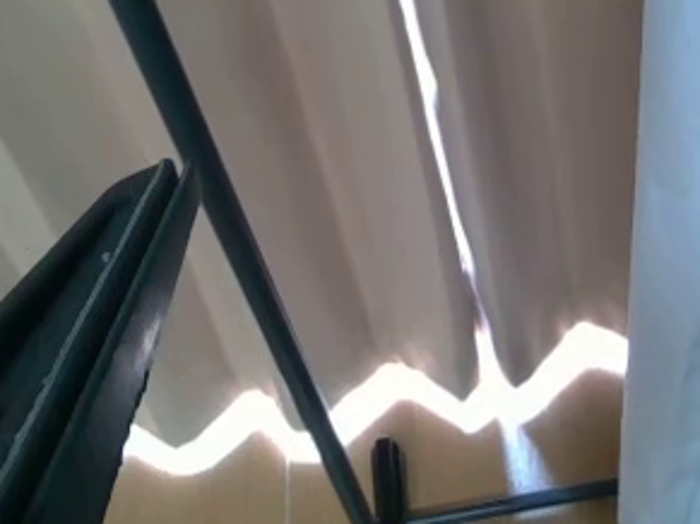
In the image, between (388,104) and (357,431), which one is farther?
(357,431)

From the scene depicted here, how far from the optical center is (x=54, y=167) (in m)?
0.87

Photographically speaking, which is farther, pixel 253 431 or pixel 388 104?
pixel 253 431

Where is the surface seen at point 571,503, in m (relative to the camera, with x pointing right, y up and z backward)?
(0.269, -0.292, -0.942)

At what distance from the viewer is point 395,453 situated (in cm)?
104.6

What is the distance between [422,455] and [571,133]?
483mm

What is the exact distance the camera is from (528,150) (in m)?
0.81

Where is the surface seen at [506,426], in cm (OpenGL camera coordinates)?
(21.0, -21.9, -104.5)

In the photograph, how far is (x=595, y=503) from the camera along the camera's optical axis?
0.94 m

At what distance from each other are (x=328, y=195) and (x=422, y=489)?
414 mm

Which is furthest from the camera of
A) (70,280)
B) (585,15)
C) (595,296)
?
(595,296)

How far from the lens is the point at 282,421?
112.7cm

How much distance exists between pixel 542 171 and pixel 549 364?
0.32 m

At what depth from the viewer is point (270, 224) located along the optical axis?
0.89 metres

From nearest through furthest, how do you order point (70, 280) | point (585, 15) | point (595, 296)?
point (70, 280), point (585, 15), point (595, 296)

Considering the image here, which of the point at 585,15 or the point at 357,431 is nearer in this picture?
the point at 585,15

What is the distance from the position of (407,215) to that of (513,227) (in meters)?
0.12

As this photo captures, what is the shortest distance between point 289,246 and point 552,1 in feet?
1.31

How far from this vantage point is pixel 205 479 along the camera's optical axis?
3.750 feet

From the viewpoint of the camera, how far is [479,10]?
713 millimetres

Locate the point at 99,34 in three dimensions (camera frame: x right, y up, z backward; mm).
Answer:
(-236, 217, -753)

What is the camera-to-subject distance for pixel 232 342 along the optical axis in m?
1.04

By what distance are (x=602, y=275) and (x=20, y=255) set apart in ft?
2.27
